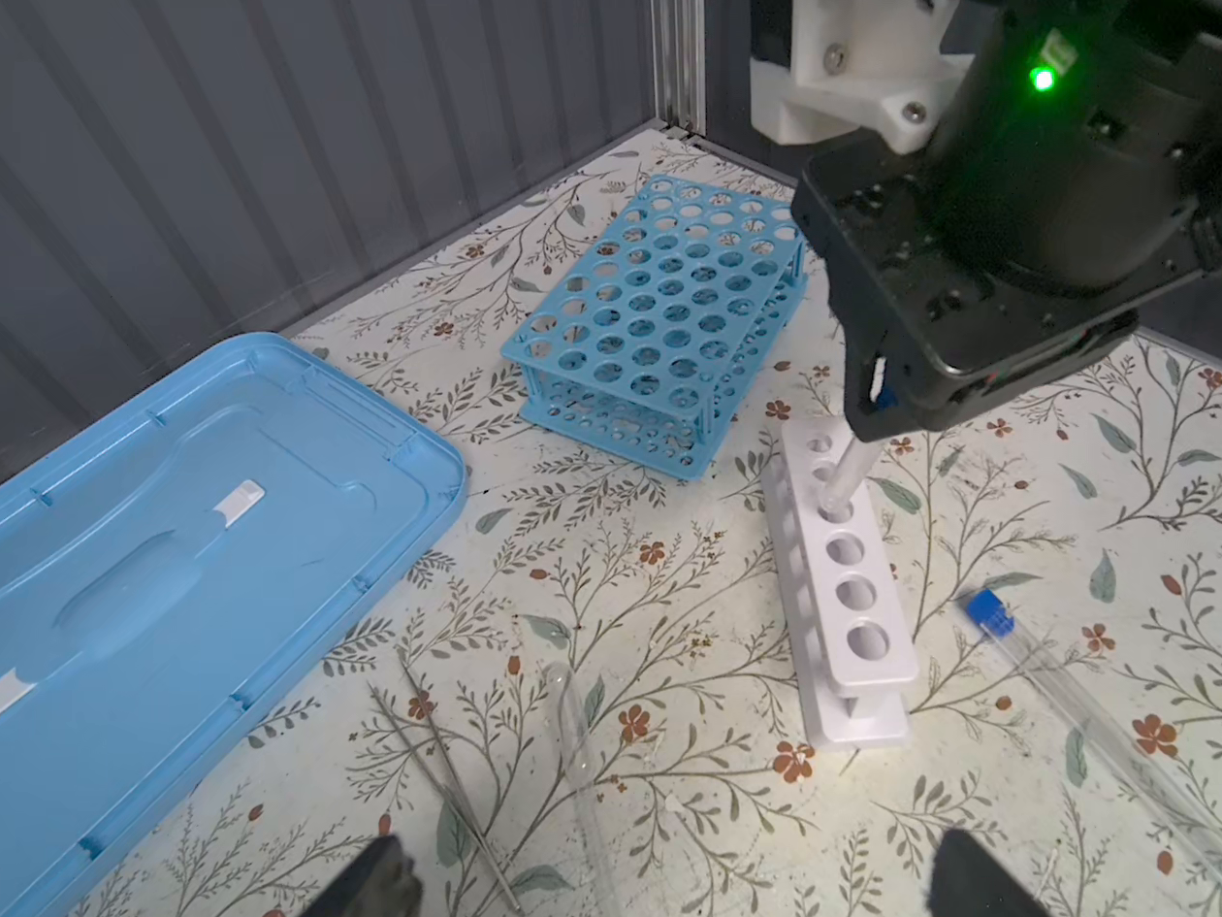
Would panning the wrist camera slightly left bring the smooth blue plastic cap @ (986, 607) nearer the image centre? -> no
Does a leftward nudge carry the smooth blue plastic cap @ (986, 607) toward the centre or away from the centre of the image? -> toward the centre
